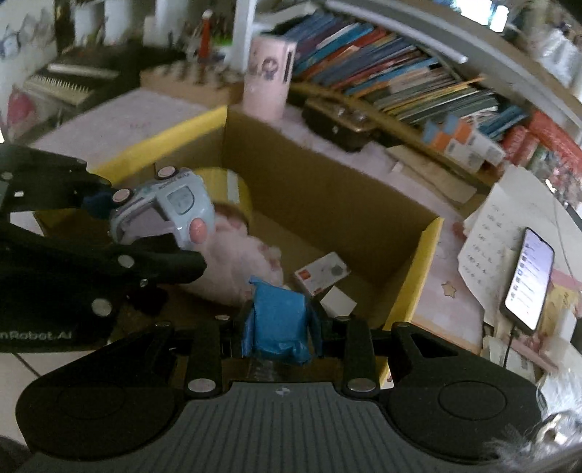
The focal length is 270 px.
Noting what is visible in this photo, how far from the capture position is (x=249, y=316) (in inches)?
4.40

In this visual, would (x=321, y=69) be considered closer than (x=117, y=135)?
No

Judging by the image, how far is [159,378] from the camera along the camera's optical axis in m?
0.06

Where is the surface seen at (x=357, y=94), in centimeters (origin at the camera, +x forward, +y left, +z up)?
(54.8, -18.0, 34.1)

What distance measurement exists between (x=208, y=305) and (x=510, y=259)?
399mm

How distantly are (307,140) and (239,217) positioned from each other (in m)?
0.29

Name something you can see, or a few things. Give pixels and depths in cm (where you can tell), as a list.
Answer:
- pink soft toy (247, 262): 20.7 cm
- crumpled blue packet (278, 320): 12.4 cm
- phone (529, 280)
- box (418, 269): 16.5 cm

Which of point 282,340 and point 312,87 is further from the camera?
point 312,87

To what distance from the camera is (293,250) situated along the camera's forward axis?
29.4 cm

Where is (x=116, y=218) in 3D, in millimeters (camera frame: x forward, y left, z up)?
(120, 83, 12)

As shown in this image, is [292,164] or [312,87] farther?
[312,87]

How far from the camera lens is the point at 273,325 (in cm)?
12.3

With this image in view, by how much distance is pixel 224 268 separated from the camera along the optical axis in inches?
7.92

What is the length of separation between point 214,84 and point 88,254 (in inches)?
20.31

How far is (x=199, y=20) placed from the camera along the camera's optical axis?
0.69 m

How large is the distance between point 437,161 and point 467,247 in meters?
0.25

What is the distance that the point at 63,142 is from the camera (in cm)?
37.5

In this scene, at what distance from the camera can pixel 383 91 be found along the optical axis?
51.2 centimetres
